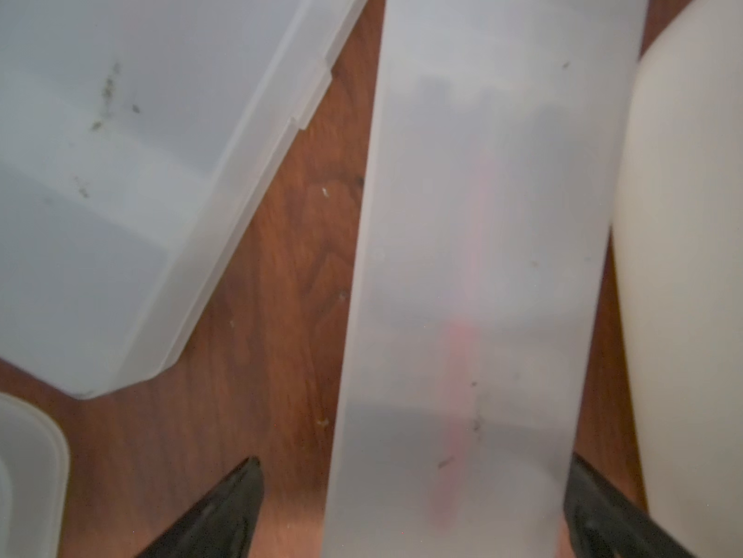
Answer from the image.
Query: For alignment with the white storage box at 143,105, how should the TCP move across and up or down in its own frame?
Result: Move 7.1 cm to the left and 9.1 cm up.
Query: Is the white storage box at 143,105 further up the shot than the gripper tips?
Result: Yes.
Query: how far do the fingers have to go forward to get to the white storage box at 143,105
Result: 3.1 cm ahead.
